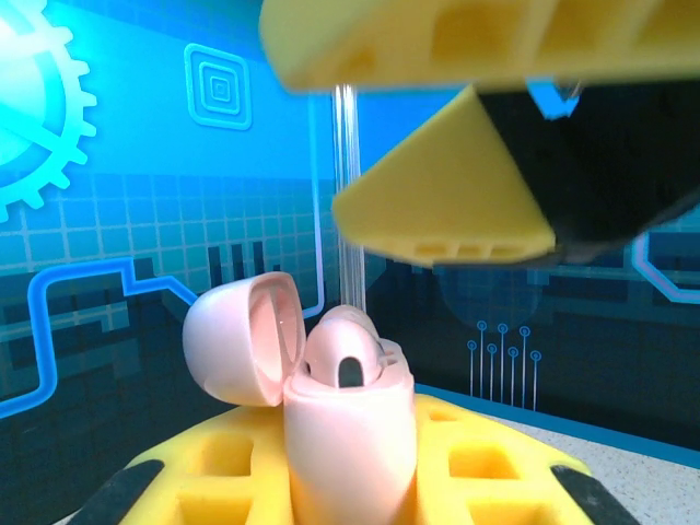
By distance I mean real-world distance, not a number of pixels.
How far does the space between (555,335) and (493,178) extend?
0.641m

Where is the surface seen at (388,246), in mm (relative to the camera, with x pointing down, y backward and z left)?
(-4, -125, -11)

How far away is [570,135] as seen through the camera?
12.3 cm

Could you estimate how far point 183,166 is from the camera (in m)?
0.607

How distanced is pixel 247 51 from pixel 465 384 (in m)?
0.689

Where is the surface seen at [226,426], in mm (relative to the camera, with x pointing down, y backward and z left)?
(28, -71, 21)

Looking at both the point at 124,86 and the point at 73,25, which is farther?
the point at 124,86

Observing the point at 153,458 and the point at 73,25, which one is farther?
the point at 73,25

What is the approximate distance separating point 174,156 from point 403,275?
460mm

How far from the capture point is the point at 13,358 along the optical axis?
1.496 ft

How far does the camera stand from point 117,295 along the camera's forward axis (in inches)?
21.29

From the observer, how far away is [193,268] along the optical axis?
0.625 meters

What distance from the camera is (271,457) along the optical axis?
6.2 cm

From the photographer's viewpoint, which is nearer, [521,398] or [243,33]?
[243,33]

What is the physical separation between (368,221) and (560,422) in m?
0.684

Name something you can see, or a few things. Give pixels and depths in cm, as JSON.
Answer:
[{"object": "pale pink earbud", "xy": [346, 351], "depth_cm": 6.2}]

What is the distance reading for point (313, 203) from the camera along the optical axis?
82.1cm

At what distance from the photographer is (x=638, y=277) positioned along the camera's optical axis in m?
0.598
